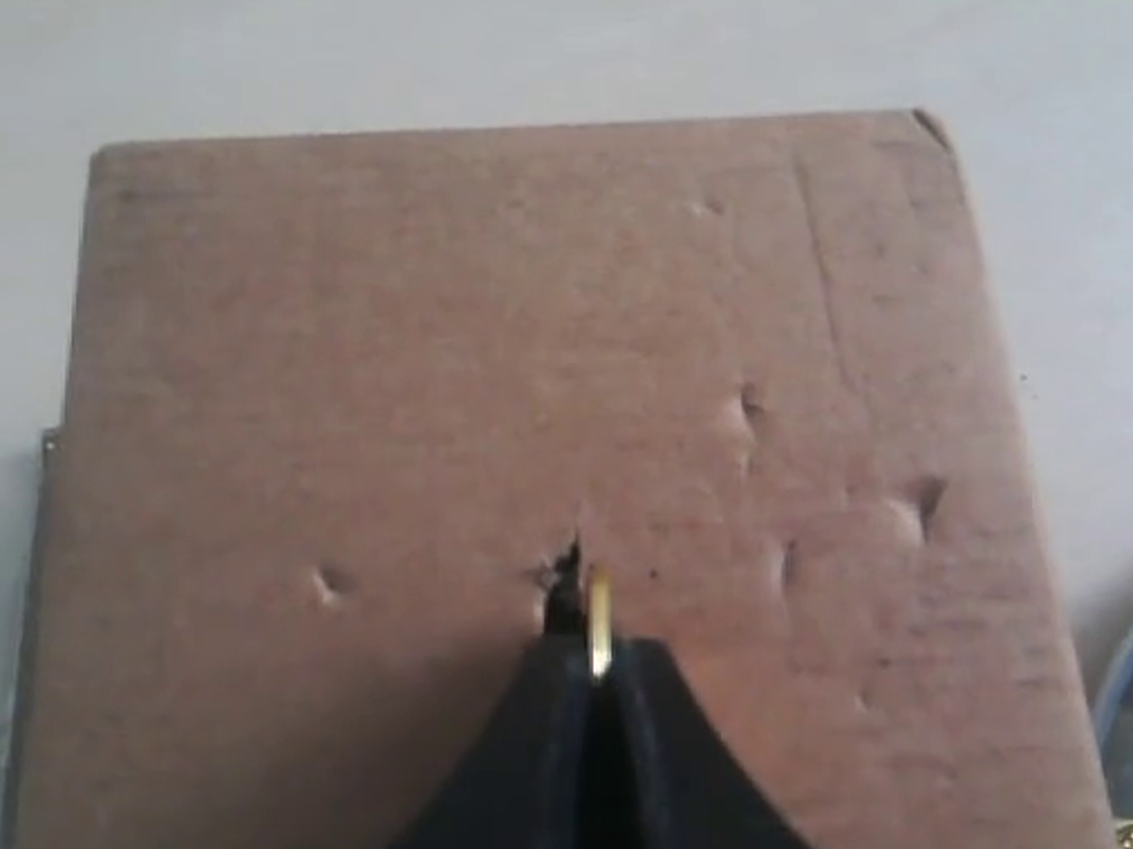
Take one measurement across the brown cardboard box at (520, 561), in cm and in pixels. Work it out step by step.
Physical span ≈ 13.4 cm
Opposite edges: (43, 561), (1044, 561)
Span in the image = 1044 - 43 = 1001 px
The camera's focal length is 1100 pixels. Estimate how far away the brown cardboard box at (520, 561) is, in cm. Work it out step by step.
Distance = focal length * physical span / span in the image = 1100 * 13.4 / 1001 = 14.7 cm
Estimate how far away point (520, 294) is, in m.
0.16
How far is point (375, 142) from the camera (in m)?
0.17
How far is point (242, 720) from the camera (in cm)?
14.1
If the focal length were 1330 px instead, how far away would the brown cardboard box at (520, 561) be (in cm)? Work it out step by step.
Distance = focal length * physical span / span in the image = 1330 * 13.4 / 1001 = 17.8 cm
